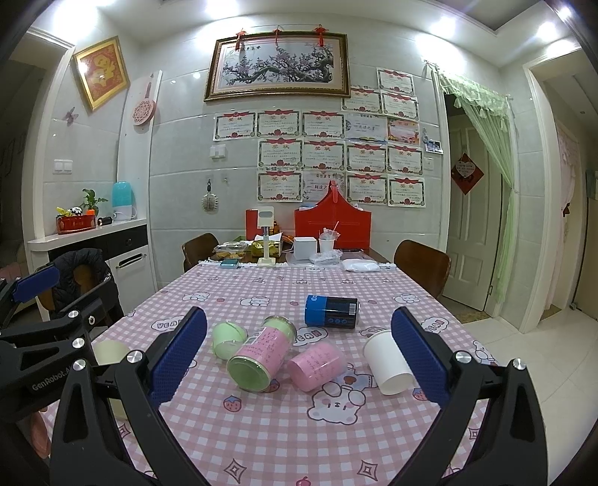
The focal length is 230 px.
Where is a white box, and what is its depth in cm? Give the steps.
Location: (306, 245)
Opposite edges: (293, 248), (317, 248)
Size in the image = 317 − 293 = 24 px
Real size ≈ 10.6 cm
Depth = focal length × real size / size in the image = 230 × 10.6 / 24 = 101.6 cm
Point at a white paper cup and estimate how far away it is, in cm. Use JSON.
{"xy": [393, 375], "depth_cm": 25.6}
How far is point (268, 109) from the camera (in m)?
1.29
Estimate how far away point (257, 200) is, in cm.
140.8
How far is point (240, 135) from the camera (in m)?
1.33
